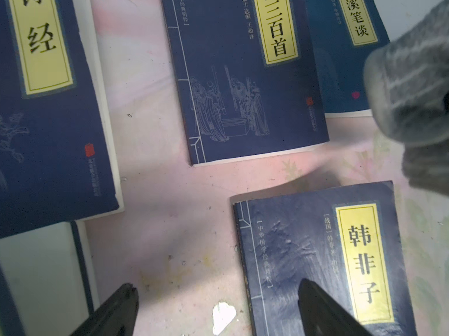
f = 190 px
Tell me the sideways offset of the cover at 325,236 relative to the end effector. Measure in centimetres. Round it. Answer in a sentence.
Measured sideways from the fingers, the position of the cover at 325,236 is 9 cm to the right.

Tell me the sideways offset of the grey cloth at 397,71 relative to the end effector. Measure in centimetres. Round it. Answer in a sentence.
Measured sideways from the fingers, the position of the grey cloth at 397,71 is 8 cm to the right.

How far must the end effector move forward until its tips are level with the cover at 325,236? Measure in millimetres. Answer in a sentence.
Along the gripper's pointing direction, the cover at 325,236 lies ahead of the fingertips by 55 mm.

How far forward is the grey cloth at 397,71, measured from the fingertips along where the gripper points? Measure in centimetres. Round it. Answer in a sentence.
The along-axis distance from the fingertips to the grey cloth at 397,71 works out to 4 cm.

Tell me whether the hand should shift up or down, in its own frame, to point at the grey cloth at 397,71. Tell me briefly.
Shift up.

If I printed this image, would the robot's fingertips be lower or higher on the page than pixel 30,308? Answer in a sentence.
The robot's fingertips are higher in the image.

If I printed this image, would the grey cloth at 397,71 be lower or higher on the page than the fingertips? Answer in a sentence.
The grey cloth at 397,71 is higher in the image.

